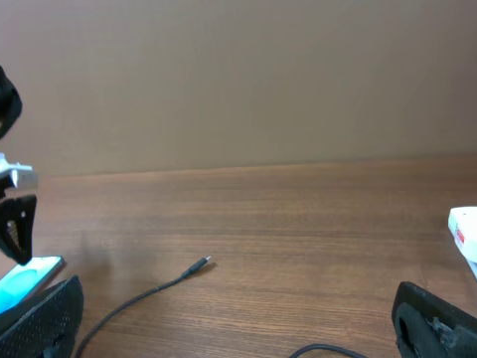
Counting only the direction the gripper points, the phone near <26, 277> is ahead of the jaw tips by 25.1 cm.
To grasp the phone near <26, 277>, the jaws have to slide left.
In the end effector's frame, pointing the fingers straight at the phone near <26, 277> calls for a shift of 27.8 cm to the left and 22.0 cm down.
